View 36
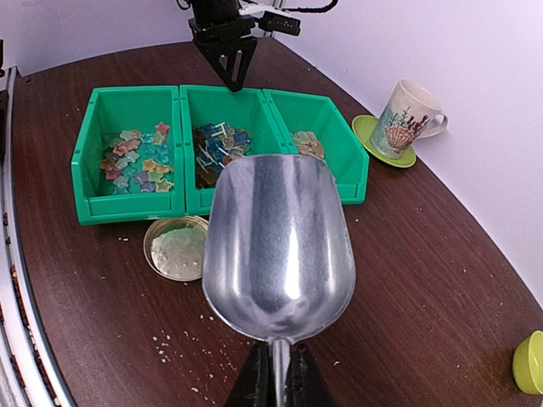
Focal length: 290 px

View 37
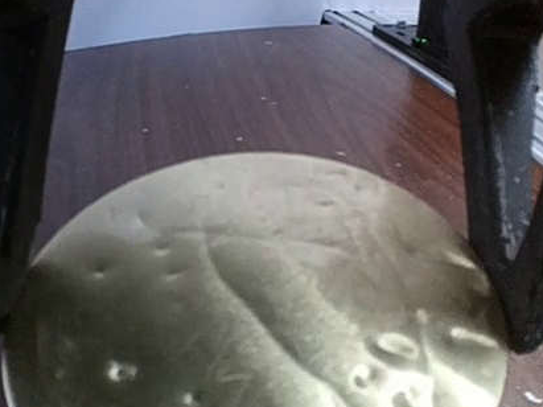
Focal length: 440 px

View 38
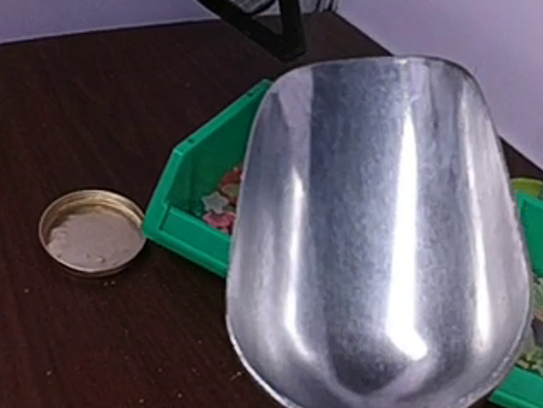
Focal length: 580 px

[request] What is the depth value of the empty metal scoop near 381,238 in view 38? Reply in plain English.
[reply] Close to 0.127 metres.
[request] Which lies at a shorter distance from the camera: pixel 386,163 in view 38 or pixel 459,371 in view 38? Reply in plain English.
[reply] The nearer one is pixel 459,371 in view 38.
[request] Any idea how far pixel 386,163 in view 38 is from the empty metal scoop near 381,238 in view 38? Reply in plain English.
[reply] About 0.020 metres apart.
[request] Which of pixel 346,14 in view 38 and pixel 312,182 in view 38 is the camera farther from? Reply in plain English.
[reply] My answer is pixel 346,14 in view 38.
